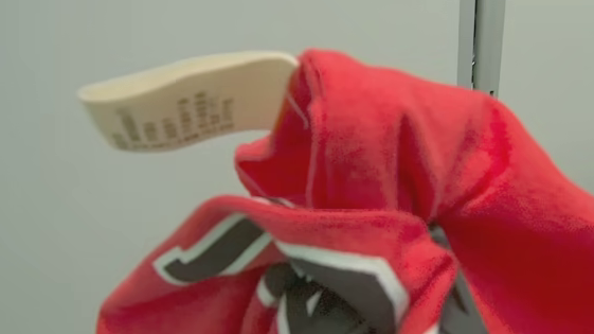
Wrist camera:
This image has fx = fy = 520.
How far back from the lens is the spot at pixel (550, 12)? A rough figure will do. Say it as you would aloud.
Twenty-nine inches.
What depth does the camera see the spot at pixel (41, 333) at? A rough figure will do. Say it as you would aloud.
Twenty-two inches.
is the spot at pixel (481, 143) behind the spot at pixel (529, 52) depth-wise
No.
